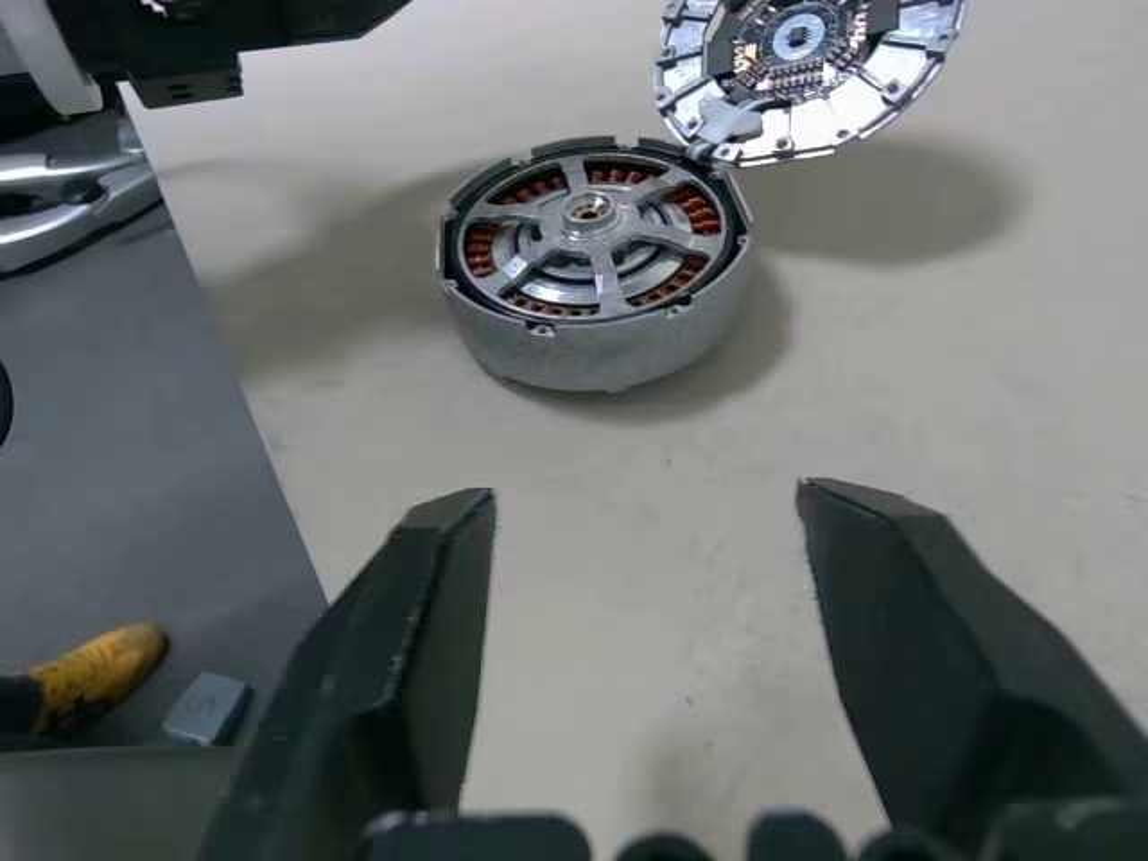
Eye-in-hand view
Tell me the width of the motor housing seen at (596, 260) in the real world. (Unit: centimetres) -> 8.6 cm wide.
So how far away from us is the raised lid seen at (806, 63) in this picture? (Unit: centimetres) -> The depth is 19.8 cm.
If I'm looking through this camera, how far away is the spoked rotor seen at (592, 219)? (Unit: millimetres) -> 196 mm from the camera.
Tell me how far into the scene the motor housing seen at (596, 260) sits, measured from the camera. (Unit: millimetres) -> 189 mm from the camera.
